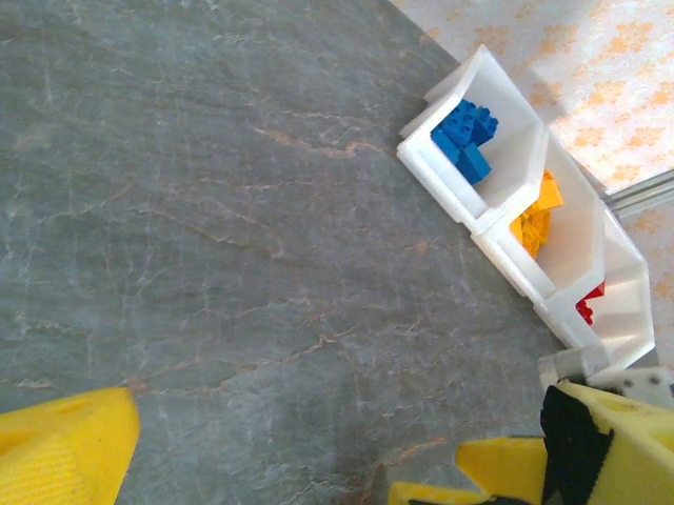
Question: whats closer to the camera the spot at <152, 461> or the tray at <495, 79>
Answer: the spot at <152, 461>

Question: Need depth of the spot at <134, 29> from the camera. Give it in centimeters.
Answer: 28.5 centimeters

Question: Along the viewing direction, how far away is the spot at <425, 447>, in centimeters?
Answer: 31.5 centimeters

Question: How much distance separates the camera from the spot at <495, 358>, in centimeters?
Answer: 40.6 centimeters

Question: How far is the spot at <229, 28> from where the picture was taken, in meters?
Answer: 0.339 meters

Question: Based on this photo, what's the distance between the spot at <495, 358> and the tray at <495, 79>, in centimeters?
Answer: 30.6 centimeters

